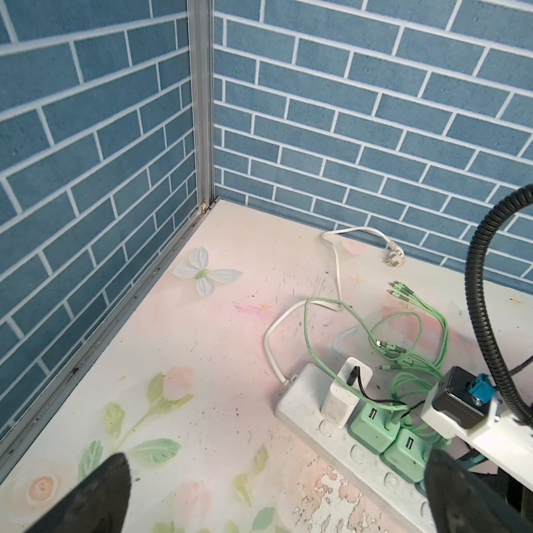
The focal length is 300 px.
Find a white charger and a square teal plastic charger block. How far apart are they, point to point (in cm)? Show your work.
White charger: at (340, 402), depth ≈ 32.6 cm
Square teal plastic charger block: at (373, 430), depth ≈ 31.8 cm
Gap in the image plane ≈ 4.1 cm
Depth gap = 32.6 − 31.8 = 0.8 cm
Straight-line distance = √(gap in the image plane² + depth gap²) = √(4.1² + 0.8²) = 4.2 cm
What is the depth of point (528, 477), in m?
0.217
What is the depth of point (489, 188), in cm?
54.8
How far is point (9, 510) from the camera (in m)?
0.290
